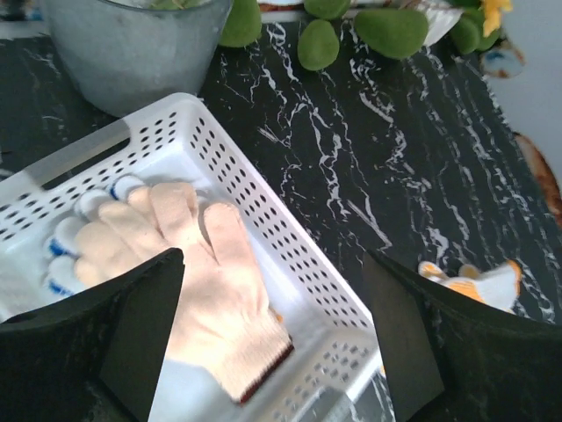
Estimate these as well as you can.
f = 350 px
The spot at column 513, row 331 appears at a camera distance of 6.1 centimetres.
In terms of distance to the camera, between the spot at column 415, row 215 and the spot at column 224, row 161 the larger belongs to the spot at column 415, row 215.
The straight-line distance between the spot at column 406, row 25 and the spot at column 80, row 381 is 57.1 centimetres.
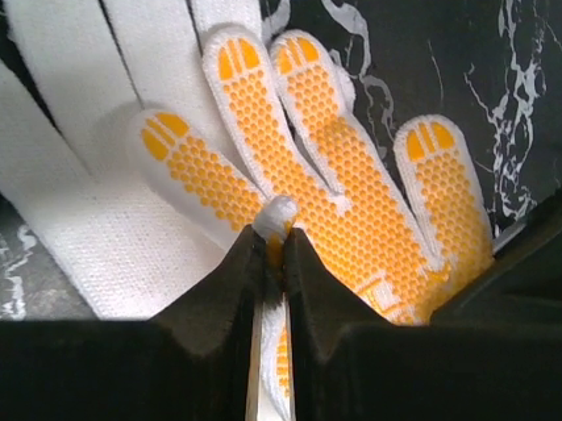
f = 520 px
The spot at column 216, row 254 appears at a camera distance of 21.4 centimetres.
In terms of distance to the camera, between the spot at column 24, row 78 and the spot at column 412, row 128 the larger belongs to the spot at column 412, row 128.
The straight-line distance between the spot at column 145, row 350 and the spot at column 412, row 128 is 20.4 centimetres.
